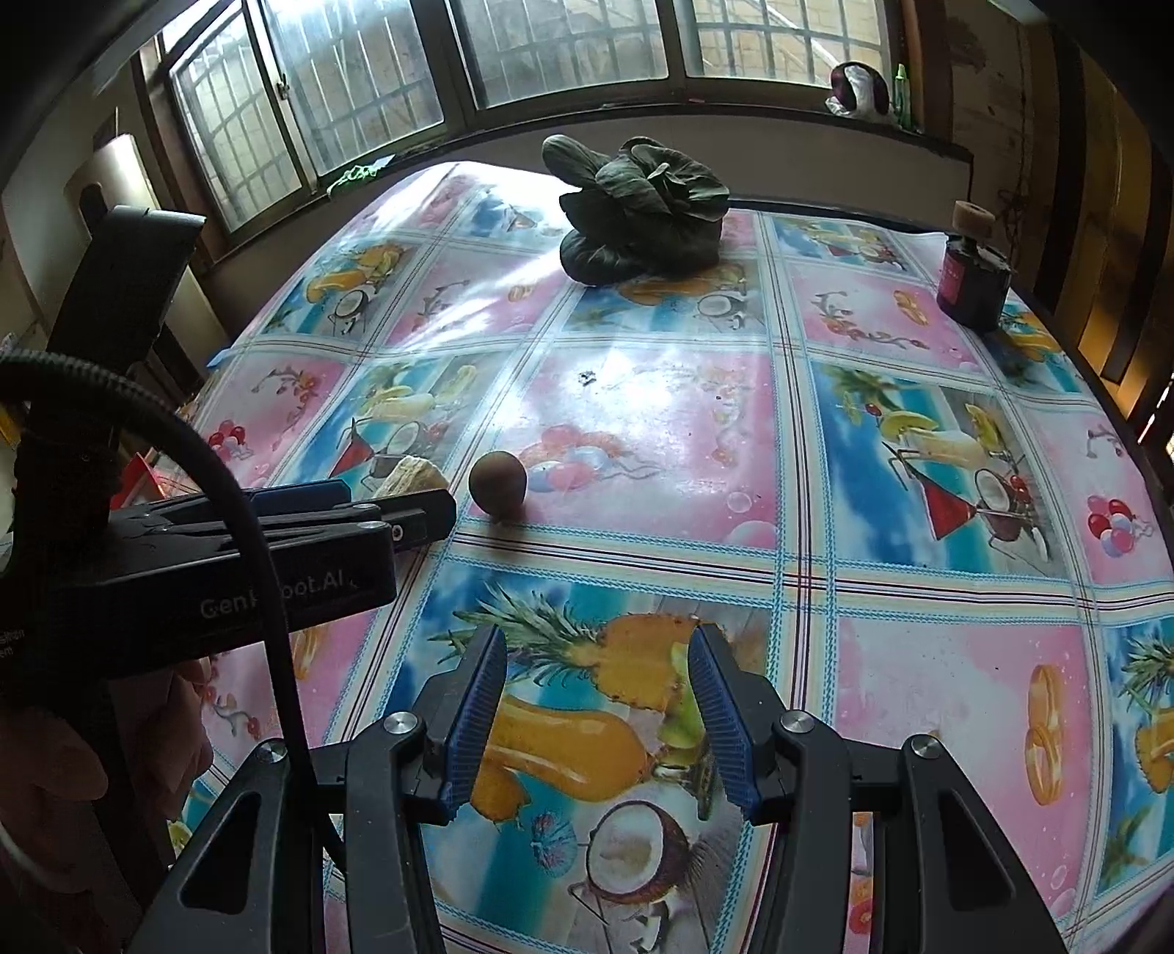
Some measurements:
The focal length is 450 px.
(1) Determine whether the brown ball at (x=499, y=475) is narrower than 0.051m. Return a boolean.
Solution: true
(2) distance from camera to the brown ball at (x=499, y=475)?
Solution: 0.169m
